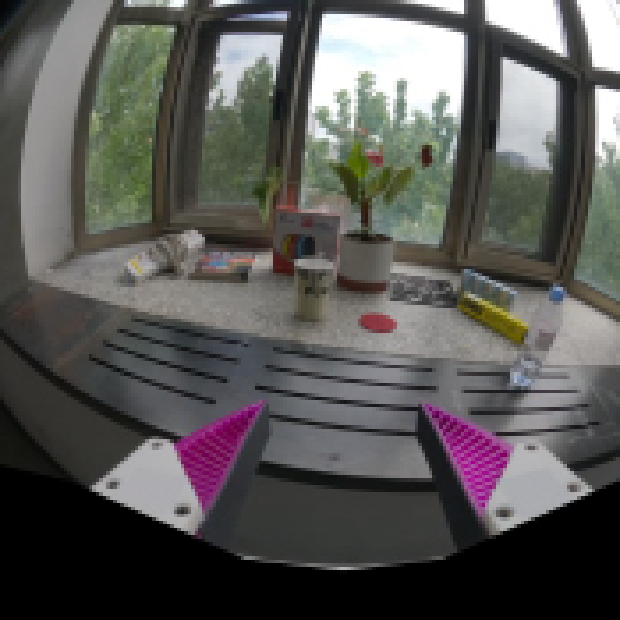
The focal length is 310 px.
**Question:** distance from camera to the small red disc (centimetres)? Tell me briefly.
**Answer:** Approximately 71.5 cm.

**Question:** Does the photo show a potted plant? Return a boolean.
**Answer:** True

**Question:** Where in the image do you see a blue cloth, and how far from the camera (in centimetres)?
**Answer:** I'd need a view that shows the blue cloth, and this one doesn't.

